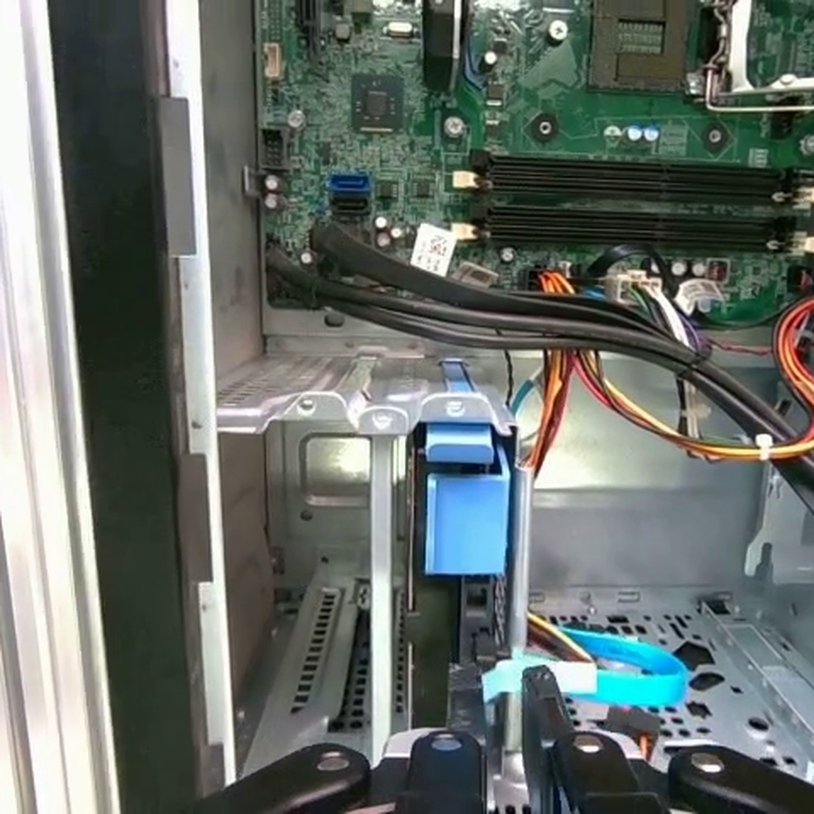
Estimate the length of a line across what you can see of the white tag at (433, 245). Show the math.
Actual size ≈ 1.5 cm
Edges: (427, 270), (439, 228)
Size in pixels = √((439 - 427)² + (270 - 228)²) = 44 px
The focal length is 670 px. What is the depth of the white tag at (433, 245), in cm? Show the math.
Distance from the camera = focal length · actual size / size in pixels = 670 · 1.5 / 44 = 22.8 cm
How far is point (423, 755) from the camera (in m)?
0.106
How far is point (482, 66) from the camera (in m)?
0.274
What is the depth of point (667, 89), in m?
0.283
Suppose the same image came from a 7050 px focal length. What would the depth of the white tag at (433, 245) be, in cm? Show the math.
Distance from the camera = focal length · actual size / size in pixels = 7050 · 1.5 / 44 = 240.3 cm
